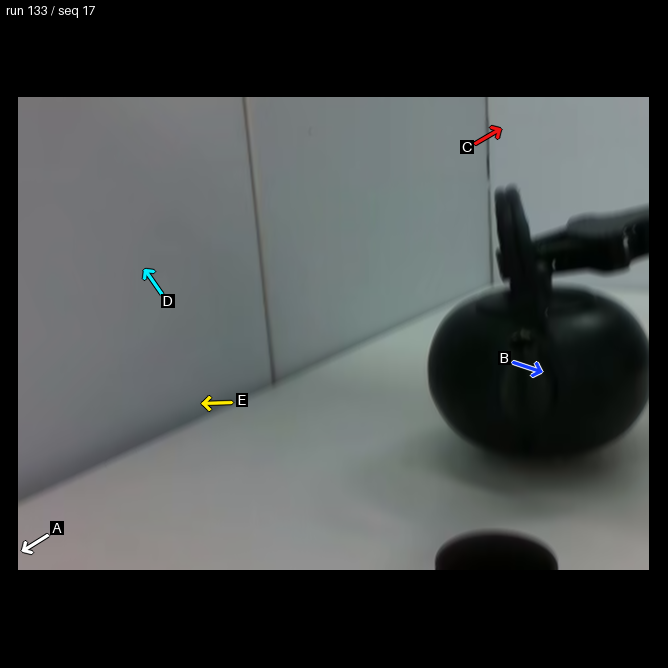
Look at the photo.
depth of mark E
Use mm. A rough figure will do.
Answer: Roughly 631 mm from the viewpoint.
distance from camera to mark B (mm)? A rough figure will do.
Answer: Somewhere near 429 mm.
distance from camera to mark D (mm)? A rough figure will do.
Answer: It's roughly 573 mm from the lens.
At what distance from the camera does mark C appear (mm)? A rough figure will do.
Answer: Roughly 929 mm.
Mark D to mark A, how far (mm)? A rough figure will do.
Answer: About 207 mm.
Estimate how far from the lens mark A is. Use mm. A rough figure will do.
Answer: About 451 mm.
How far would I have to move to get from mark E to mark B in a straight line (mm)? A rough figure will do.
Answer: The distance is about 294 mm.
